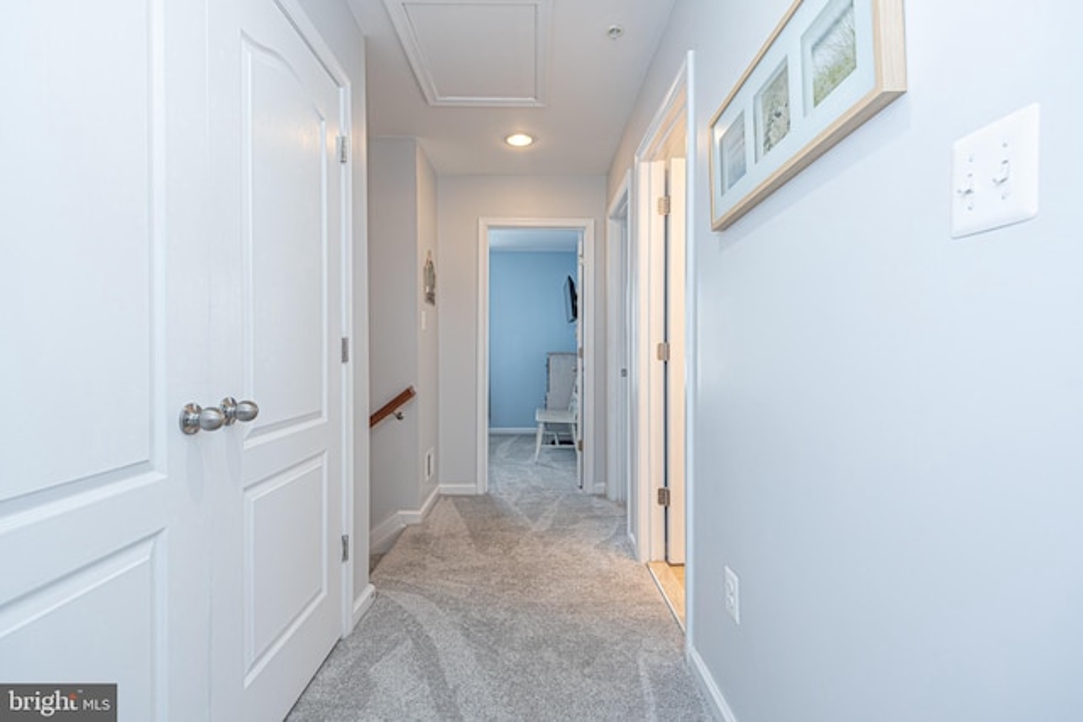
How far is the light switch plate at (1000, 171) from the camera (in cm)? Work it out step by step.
Edges: (1038, 104), (953, 237)
Real size ≈ 16.7 cm
Apparent size = √((1038 - 953)² + (237 - 104)²) = 158 px
Focal length ≈ 580 px
Depth = focal length × real size / apparent size = 580 × 16.7 / 158 = 61.3 cm
